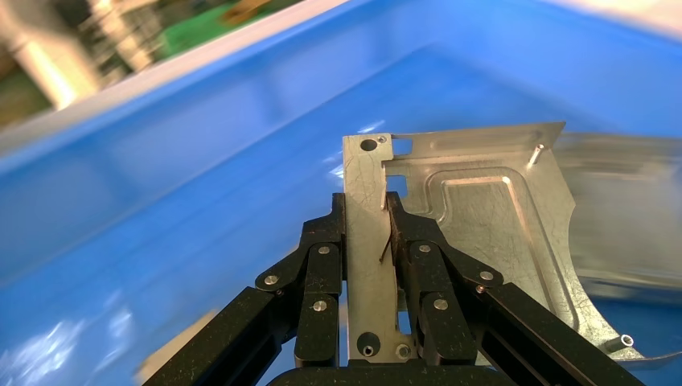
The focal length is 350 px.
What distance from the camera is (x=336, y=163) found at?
284 millimetres

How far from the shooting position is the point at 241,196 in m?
0.271

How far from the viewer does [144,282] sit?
23.4cm

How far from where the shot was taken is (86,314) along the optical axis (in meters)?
0.223

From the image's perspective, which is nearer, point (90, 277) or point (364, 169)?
point (364, 169)

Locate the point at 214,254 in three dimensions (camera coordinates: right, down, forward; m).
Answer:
(-0.088, 0.040, 0.242)

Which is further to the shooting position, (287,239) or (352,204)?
(287,239)

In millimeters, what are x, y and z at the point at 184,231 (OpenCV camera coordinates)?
(-116, 25, 257)

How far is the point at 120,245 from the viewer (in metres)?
0.254

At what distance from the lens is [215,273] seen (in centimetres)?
23.3

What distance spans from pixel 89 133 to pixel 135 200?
2.46 inches

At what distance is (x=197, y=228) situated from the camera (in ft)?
0.843

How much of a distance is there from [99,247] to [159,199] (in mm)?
53

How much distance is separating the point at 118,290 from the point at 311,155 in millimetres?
168

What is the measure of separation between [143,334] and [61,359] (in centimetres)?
4.8

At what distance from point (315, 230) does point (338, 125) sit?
0.193 meters

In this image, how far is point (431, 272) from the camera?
10.8 cm

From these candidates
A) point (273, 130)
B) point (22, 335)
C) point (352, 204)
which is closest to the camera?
point (352, 204)

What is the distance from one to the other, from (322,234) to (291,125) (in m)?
0.206

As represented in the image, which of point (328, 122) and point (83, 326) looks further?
point (328, 122)

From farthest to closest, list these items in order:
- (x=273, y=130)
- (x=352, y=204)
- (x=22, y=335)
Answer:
(x=273, y=130) > (x=22, y=335) > (x=352, y=204)

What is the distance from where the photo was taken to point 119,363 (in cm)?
20.3

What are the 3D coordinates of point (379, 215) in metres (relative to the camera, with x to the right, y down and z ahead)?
(0.016, 0.008, 0.154)
